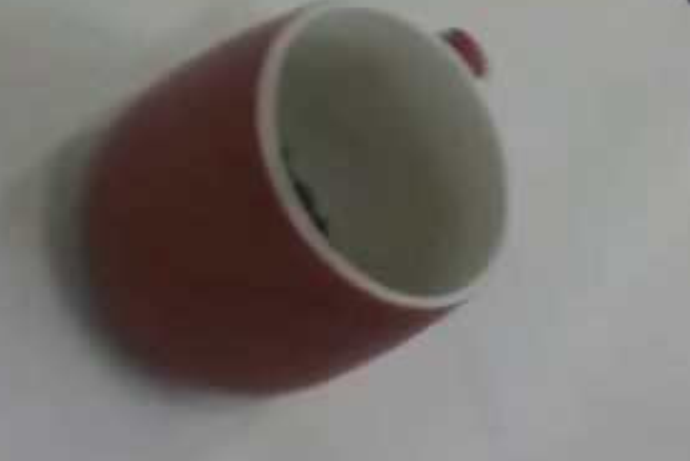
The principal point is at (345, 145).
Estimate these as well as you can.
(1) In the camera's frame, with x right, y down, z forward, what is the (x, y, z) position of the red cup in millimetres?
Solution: (-8, 27, 341)
